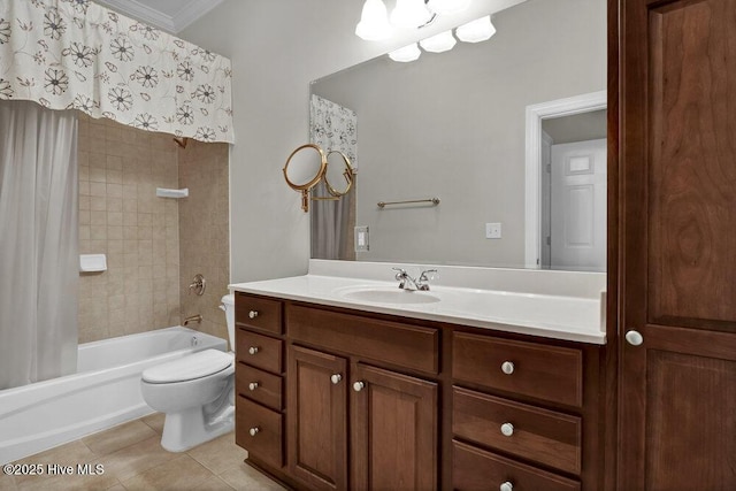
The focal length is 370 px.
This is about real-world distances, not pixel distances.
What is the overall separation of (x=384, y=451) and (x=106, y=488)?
4.30ft

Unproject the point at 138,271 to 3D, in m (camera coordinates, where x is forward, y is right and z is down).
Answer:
(2.93, -1.80, 0.21)

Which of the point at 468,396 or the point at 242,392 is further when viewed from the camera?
the point at 242,392

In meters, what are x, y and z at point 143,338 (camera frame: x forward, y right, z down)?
(2.89, -1.74, 0.72)

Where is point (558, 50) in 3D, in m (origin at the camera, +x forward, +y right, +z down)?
(1.37, 0.70, -0.72)

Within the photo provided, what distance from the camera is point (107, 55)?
196 centimetres

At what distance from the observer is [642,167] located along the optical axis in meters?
0.79

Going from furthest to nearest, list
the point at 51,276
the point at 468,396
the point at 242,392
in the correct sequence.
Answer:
1. the point at 51,276
2. the point at 242,392
3. the point at 468,396

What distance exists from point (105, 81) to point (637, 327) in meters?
2.48

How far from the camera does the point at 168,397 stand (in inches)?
71.3

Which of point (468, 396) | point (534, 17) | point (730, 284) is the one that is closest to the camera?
point (730, 284)

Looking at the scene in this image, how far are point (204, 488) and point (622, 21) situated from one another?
7.06ft

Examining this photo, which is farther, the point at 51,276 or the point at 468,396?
the point at 51,276

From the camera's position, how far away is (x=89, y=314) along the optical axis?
2.67 metres

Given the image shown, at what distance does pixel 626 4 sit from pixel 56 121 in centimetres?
252

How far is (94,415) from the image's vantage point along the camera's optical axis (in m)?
2.11

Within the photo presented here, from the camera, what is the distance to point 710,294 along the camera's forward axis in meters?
0.74

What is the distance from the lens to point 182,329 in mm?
3062

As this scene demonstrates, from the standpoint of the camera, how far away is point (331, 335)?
1322 millimetres

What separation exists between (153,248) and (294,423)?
2.22 metres

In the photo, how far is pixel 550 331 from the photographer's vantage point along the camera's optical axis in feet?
2.89

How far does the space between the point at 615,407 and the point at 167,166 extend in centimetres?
332

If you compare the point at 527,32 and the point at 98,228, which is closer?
the point at 527,32
